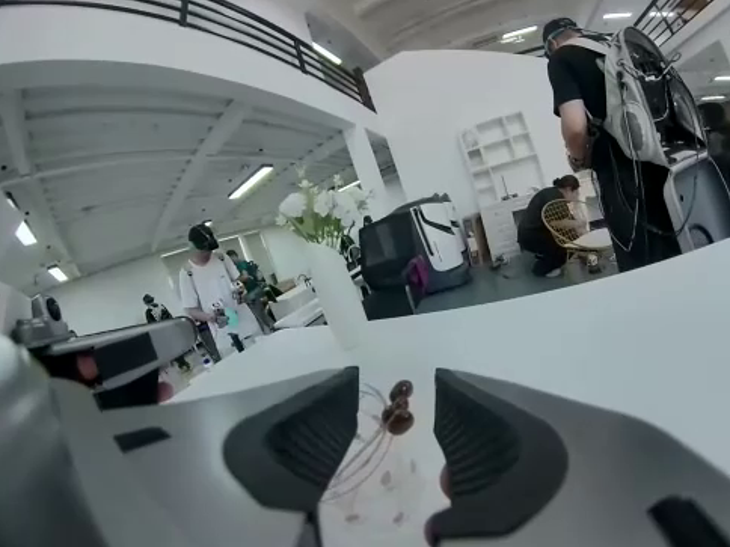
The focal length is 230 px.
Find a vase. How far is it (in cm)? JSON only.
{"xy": [337, 293], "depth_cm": 38.8}
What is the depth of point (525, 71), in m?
2.571
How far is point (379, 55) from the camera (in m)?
4.939
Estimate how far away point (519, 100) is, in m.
2.724
